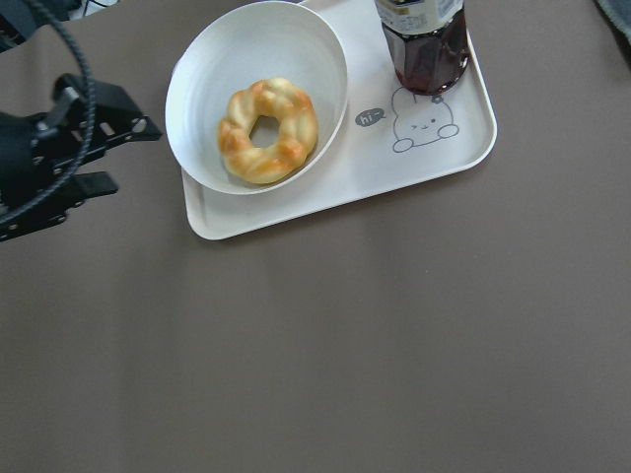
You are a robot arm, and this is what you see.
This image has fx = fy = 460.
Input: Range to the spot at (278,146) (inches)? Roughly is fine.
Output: 17 in
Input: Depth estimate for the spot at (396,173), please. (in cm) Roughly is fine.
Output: 42 cm
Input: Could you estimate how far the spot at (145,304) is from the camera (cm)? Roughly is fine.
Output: 49 cm
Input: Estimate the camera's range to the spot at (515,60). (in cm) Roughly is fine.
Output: 40 cm
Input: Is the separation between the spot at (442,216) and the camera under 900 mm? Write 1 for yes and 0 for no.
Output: 1
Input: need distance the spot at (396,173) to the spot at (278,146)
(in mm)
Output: 113 mm
